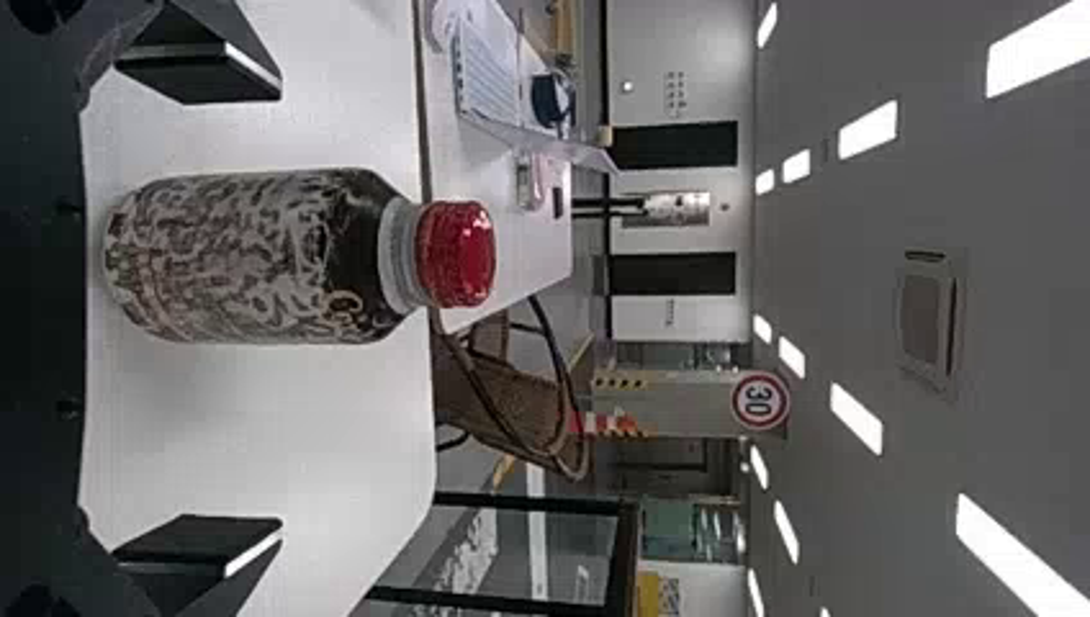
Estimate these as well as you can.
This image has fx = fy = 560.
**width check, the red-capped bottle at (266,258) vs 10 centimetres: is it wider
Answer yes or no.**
No.

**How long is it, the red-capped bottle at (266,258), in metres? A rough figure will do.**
0.14 metres.

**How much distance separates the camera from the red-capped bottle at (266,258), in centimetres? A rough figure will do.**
18 centimetres.

